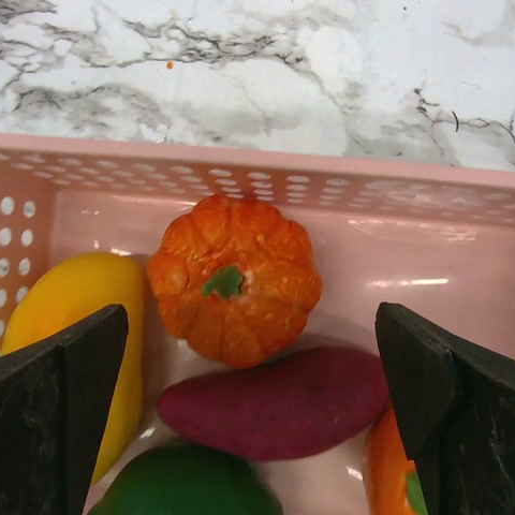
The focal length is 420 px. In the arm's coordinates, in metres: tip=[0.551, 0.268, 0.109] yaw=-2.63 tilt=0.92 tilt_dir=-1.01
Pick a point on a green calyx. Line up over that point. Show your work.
Green calyx: pixel (226, 281)
Where the gripper would land: (257, 305)
Error right in the image ≈ -0.012 m
Error up in the image ≈ 0.010 m
Image right, in the arm's axes = (cos(yaw), sin(yaw)) = (cos(-2.63), sin(-2.63)) = (-0.872, -0.490)
Image up, in the arm's axes = (-sin(yaw), cos(yaw)) = (0.490, -0.872)
Move = error right · image right + error up · image up = -0.012 · (-0.872, -0.490) + 0.010 · (0.490, -0.872) = (0.015, -0.003) m
Target = tip + move = (0.551, 0.268) + (0.015, -0.003) = (0.566, 0.265) m
Length of the move = √(0.015² + (-0.003)²) = 0.015 m
Lined up before the move (within 0.02 m)? 0.015 < 0.02, so yes
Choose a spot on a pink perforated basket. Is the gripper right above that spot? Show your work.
Pink perforated basket: pixel (500, 256)
Where the gripper would land: (257, 305)
Error right in the image ≈ 0.125 m
Error up in the image ≈ 0.022 m
Image right, in the arm's axes = (cos(yaw), sin(yaw)) = (cos(-2.63), sin(-2.63)) = (-0.872, -0.490)
Image up, in the arm's axes = (-sin(yaw), cos(yaw)) = (0.490, -0.872)
Move = error right · image right + error up · image up = 0.125 · (-0.872, -0.490) + 0.022 · (0.490, -0.872) = (-0.098, -0.080) m
Target = tip + move = (0.551, 0.268) + (-0.098, -0.080) = (0.453, 0.188) m
Length of the move = √((-0.098)² + (-0.080)²) = 0.127 m
Lined up (within 0.02 m)? 0.127 ≥ 0.02, so no
